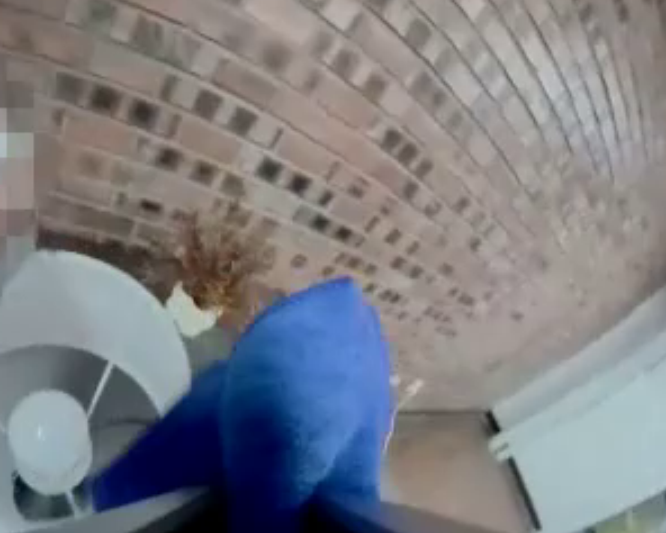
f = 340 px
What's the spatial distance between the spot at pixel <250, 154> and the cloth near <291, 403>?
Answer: 624 mm
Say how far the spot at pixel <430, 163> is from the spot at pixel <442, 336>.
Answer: 943 mm
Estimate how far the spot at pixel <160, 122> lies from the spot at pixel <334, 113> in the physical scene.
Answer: 321 mm
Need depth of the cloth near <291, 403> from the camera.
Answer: 96 mm
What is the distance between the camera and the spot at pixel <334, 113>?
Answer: 649 mm
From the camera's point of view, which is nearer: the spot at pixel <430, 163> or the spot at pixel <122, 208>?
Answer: the spot at pixel <122, 208>
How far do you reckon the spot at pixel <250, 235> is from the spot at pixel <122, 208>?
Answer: 293 mm
